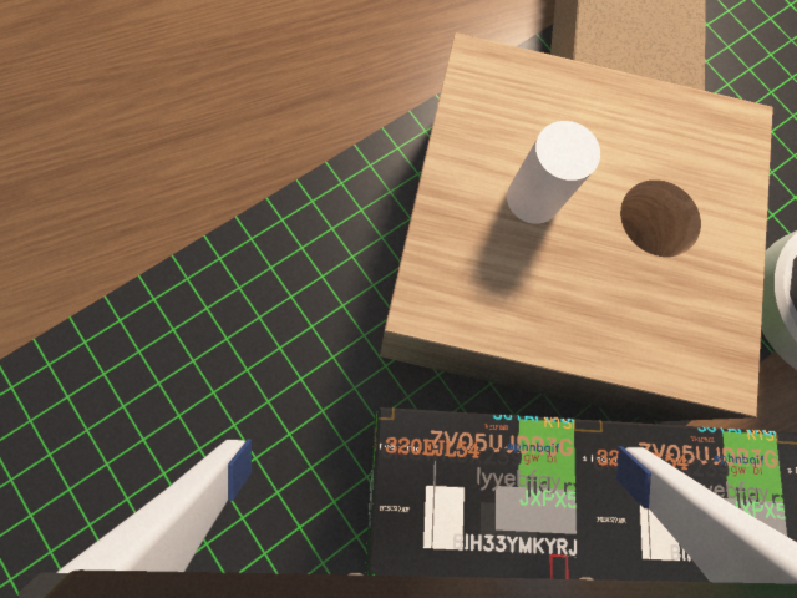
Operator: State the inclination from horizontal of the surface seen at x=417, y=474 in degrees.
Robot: 0
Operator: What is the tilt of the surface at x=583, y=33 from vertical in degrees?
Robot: 88
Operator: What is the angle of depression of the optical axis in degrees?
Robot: 76
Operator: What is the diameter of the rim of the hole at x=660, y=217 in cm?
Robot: 3.6
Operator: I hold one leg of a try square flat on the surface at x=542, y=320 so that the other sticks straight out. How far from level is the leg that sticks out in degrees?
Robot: 90
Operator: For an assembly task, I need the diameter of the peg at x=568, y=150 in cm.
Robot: 2.3
